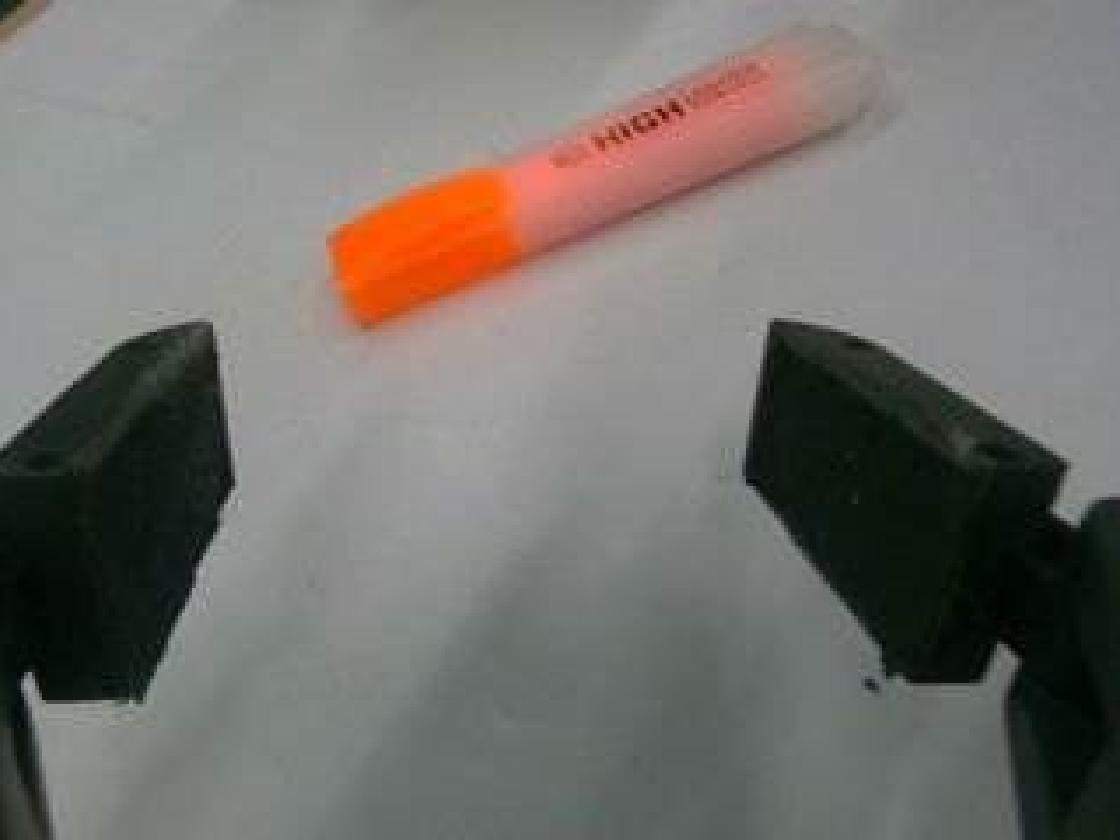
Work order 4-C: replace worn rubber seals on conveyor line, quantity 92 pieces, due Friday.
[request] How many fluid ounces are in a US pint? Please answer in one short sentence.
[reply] A US pint contains 16 US fluid ounces.
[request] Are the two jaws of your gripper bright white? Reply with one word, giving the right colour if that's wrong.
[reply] Black
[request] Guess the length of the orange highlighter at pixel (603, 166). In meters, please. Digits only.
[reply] 0.120
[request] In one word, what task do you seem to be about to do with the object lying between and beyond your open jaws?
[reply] Grasping
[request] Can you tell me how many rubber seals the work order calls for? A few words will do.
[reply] 92 pieces
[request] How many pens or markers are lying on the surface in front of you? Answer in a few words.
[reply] Just one
